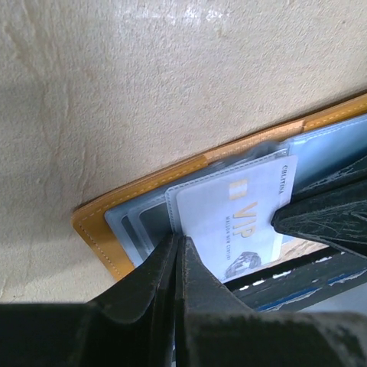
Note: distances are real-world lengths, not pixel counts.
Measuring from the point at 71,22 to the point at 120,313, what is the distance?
0.068 m

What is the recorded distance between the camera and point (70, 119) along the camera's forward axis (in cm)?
9.9

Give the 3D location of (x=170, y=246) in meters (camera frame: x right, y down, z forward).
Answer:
(-0.005, 0.023, 0.122)

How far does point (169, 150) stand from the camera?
0.403 ft

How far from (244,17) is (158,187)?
0.067 metres

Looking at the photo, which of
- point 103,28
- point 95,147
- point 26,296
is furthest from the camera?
point 26,296

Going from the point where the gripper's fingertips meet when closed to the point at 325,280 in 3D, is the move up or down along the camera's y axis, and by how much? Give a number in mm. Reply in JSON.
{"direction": "down", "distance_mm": 75}

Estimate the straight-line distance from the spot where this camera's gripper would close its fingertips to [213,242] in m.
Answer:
0.024

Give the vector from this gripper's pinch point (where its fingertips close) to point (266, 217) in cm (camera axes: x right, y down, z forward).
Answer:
(4.5, -0.8, 1.7)

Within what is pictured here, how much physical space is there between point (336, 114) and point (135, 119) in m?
0.087

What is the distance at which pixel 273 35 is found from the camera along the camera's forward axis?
0.104 m

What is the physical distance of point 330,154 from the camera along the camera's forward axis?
0.495 feet

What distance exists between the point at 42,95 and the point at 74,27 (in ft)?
0.067

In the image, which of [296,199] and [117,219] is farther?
[296,199]

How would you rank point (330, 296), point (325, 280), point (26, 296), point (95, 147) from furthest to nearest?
point (330, 296)
point (325, 280)
point (26, 296)
point (95, 147)

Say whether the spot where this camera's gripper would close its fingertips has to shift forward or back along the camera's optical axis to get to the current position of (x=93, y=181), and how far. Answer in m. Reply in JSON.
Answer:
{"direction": "back", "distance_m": 0.029}

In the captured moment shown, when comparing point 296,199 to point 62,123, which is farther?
point 296,199

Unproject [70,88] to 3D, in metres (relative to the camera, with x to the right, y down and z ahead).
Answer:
(-0.031, -0.026, 0.092)

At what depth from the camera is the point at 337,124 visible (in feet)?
0.461

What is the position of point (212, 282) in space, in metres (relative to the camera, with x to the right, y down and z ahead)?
(0.008, 0.027, 0.089)

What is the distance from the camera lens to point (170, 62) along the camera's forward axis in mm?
98

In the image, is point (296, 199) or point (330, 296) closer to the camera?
point (296, 199)

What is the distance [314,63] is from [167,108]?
0.190ft

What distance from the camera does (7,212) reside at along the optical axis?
11.5cm

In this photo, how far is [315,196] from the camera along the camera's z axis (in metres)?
0.153

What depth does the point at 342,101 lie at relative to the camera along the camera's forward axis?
14.1 cm

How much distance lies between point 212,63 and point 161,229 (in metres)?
0.074
